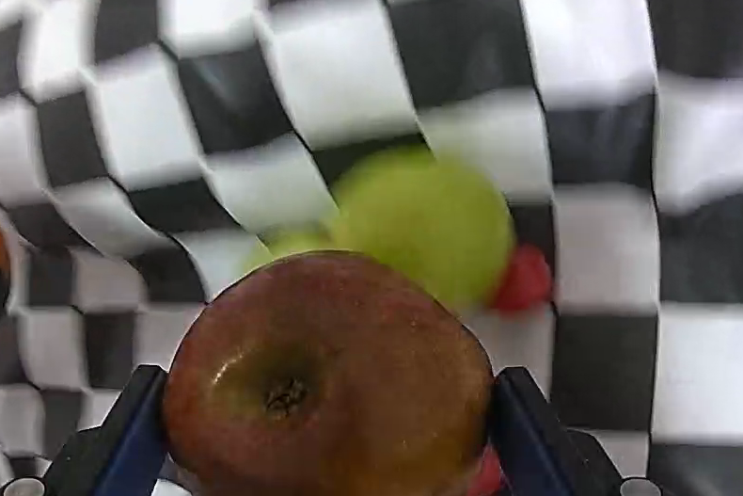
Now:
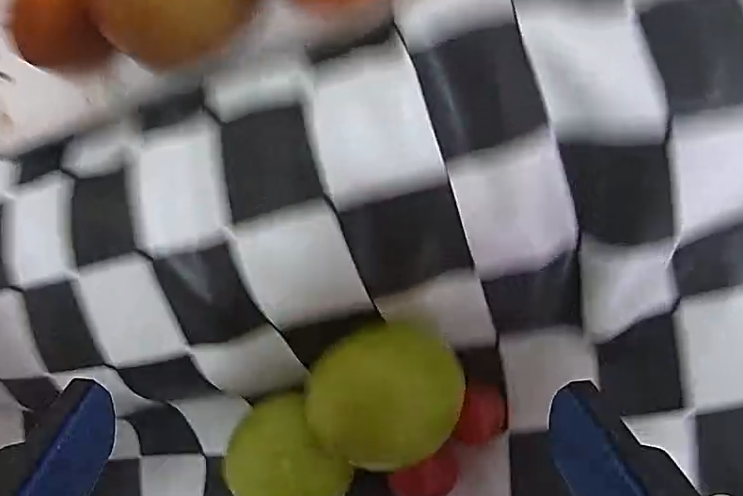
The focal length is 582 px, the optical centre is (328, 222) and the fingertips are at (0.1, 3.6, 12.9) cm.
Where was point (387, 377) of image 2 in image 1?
[423, 199]
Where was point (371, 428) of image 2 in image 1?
[398, 259]
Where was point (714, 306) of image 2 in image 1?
out of view
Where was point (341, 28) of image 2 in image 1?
out of view
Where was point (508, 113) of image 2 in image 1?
out of view
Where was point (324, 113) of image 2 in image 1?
out of view
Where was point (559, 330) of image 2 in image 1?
[623, 192]
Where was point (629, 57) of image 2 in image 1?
out of view
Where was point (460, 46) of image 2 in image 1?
out of view
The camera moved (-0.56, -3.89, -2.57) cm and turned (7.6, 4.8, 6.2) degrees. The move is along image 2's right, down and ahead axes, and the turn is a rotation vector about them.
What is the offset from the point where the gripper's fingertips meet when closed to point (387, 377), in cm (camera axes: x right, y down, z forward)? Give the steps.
In image 1: (423, 199)
Lens distortion: small
Corrected for the turn = (423, 199) rotated by (-7.6, -4.8, -6.2) degrees = (375, 269)
Parallax in y = 269 - 377 = -108 px
Pixels from centre = 269 - 222 = 47 px
Depth = (focal length · move down - pixels from centre · move ahead) / parallax = (582 · (-3.89) - 47 · (-2.57)) / (-108) = (-2263.98 - (-120.79)) / (-108) = -2143.19 / (-108) = 19.8 cm
Right of the camera ≈ 2.1 cm
Down from the camera ≈ 5.4 cm
From the fingertips = (right, down, depth) - fingertips = (2.1, 5.4, 19.8) - (0.1, 3.6, 12.9) = (2.0, 1.8, 6.9) cm
Between the fingers? no
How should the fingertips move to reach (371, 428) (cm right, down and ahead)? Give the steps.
In image 1: (398, 259)
Lens distortion: too large to triangulate
Depth ≈ 19.4 cm
Right of the camera ≈ 1.5 cm
Down from the camera ≈ 7.2 cm
From the fingertips = (right, down, depth) - fingertips = (1.5, 7.2, 19.4) - (0.1, 3.6, 12.9) = (1.4, 3.6, 6.5) cm
Between the fingers? no
